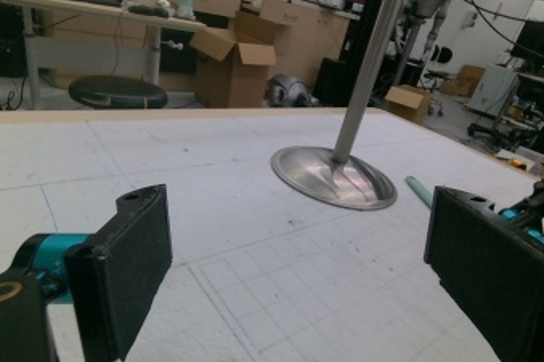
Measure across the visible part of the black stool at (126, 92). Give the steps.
True size ≈ 29.5 cm
Edge pixels: (69, 92), (164, 92)
Size in pixels = 164 - 69 = 95 px
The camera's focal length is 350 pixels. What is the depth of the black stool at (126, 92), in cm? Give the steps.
Distance from the camera = focal length * true size / size in pixels = 350 * 29.5 / 95 = 108.7 cm
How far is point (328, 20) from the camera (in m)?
3.150
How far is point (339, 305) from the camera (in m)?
0.230
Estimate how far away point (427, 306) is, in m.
0.245
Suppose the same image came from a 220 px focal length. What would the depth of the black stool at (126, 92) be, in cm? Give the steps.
Distance from the camera = focal length * true size / size in pixels = 220 * 29.5 / 95 = 68.3 cm
